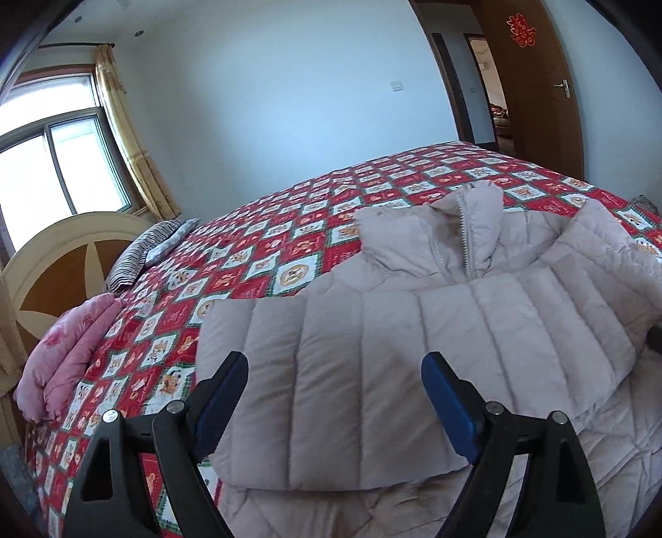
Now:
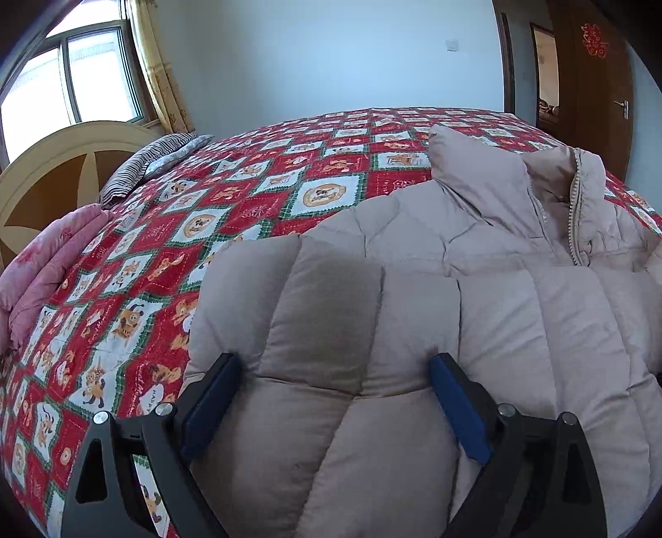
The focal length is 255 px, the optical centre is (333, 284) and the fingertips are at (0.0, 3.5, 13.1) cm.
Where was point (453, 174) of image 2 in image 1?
[368, 245]
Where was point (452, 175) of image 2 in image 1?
[368, 246]
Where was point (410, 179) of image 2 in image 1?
[353, 249]
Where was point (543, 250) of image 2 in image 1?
[438, 281]
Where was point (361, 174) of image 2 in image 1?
[319, 253]
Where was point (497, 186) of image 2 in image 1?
[397, 247]
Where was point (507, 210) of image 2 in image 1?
[408, 261]
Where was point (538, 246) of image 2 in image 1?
[434, 279]
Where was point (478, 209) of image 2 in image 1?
[388, 266]
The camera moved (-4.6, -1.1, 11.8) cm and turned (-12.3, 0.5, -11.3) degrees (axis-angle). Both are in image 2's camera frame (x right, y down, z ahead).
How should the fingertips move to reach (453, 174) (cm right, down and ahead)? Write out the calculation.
Same point in image 1: (368, 245)
Lens distortion: too large to triangulate
Depth ≈ 19.0 cm
Right of the camera ≈ 10.5 cm
Down from the camera ≈ -9.7 cm
From the fingertips = (right, down, depth) − fingertips = (10.5, -9.7, 19.0) − (0.0, 3.5, 13.1) = (10.5, -13.2, 5.9) cm
Between the fingers? no
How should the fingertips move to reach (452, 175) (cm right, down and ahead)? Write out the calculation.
Same point in image 1: (368, 246)
Lens distortion: too large to triangulate
Depth ≈ 19.1 cm
Right of the camera ≈ 10.4 cm
Down from the camera ≈ -9.6 cm
From the fingertips = (right, down, depth) − fingertips = (10.4, -9.6, 19.1) − (0.0, 3.5, 13.1) = (10.4, -13.1, 6.0) cm
Between the fingers? no
